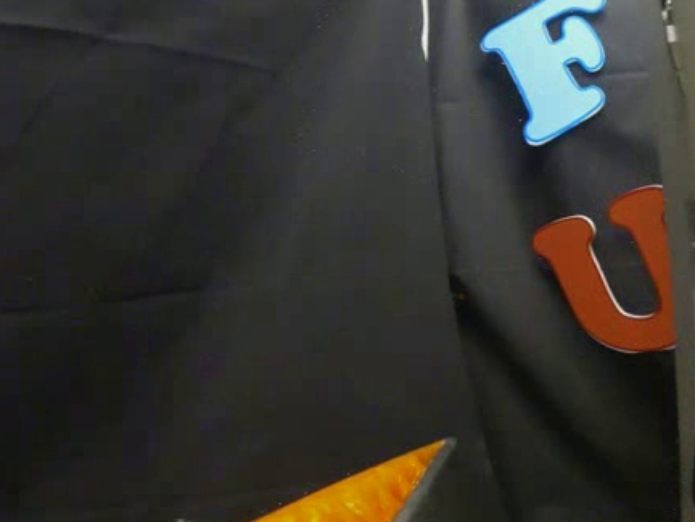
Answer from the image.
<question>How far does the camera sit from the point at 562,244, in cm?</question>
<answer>Approximately 85.7 cm.</answer>
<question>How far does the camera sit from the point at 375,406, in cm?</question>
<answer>Approximately 82.9 cm.</answer>
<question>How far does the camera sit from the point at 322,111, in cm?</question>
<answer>Approximately 80.8 cm.</answer>
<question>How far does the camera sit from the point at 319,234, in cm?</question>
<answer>Approximately 80.1 cm.</answer>
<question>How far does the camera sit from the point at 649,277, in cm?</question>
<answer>Approximately 74.6 cm.</answer>
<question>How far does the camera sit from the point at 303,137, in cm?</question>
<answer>Approximately 78.6 cm.</answer>
